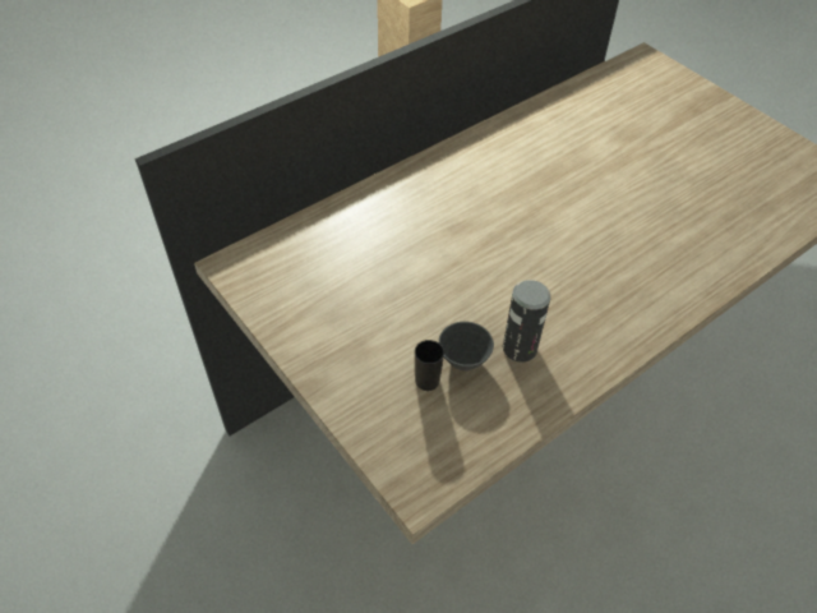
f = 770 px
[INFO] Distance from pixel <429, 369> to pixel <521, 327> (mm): 143 millimeters
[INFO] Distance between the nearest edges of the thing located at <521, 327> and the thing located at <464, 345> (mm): 21 millimeters
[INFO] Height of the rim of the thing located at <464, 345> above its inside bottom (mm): 37 millimeters
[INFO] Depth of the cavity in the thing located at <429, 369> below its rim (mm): 64 millimeters
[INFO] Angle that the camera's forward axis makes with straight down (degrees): 39 deg
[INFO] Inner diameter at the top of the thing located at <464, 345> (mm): 76 millimeters
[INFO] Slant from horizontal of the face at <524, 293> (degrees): 2 deg
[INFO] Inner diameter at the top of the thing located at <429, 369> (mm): 40 millimeters
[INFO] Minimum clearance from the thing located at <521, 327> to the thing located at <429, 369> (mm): 104 millimeters
